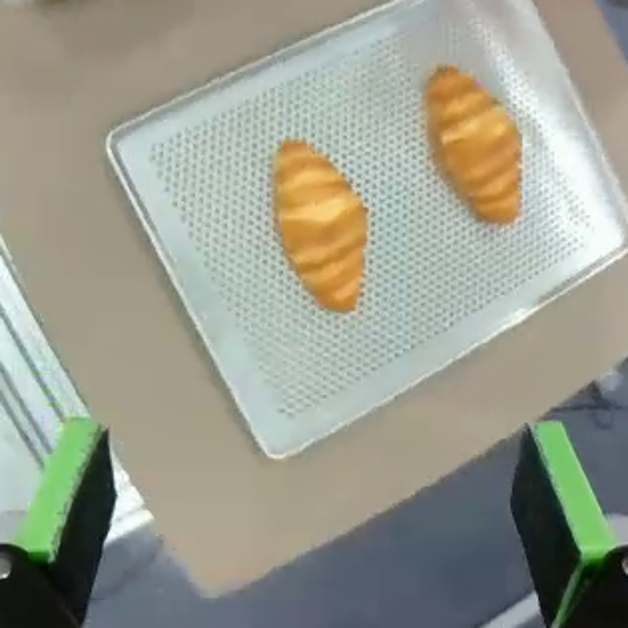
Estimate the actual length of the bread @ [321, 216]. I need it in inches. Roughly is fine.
That's around 5 in.
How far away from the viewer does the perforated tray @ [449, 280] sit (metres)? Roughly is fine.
Around 0.63 m.
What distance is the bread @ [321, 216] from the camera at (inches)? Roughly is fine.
22 in or so.
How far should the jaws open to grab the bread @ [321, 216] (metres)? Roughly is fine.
0.07 m or so.
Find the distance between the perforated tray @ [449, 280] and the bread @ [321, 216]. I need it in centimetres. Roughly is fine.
They're about 15 cm apart.
